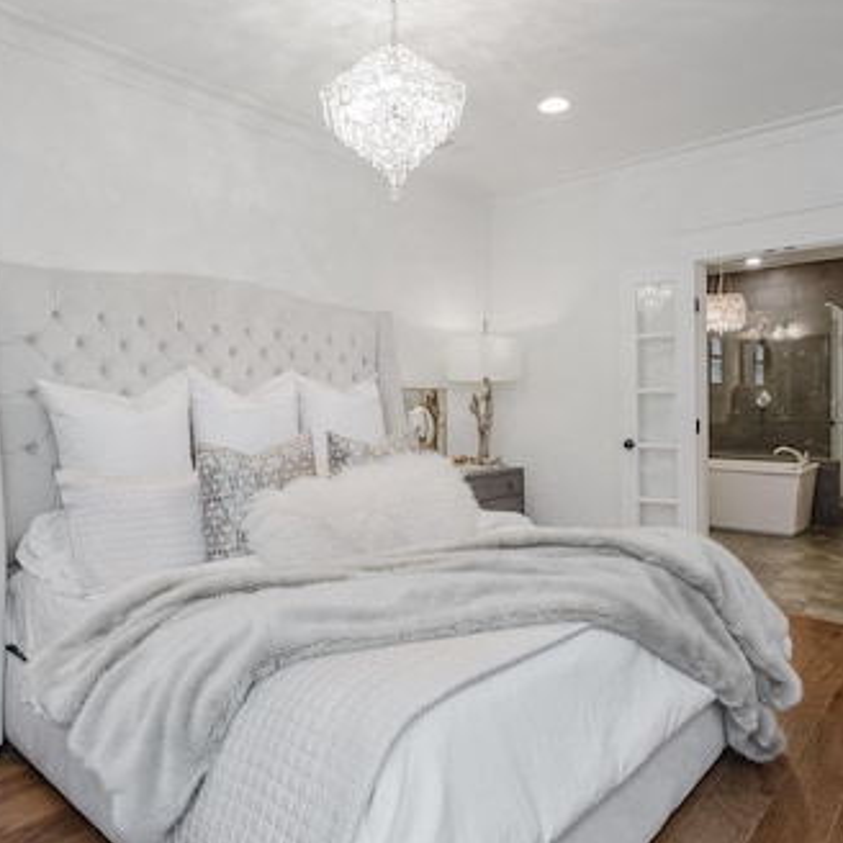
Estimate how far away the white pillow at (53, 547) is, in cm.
246.9
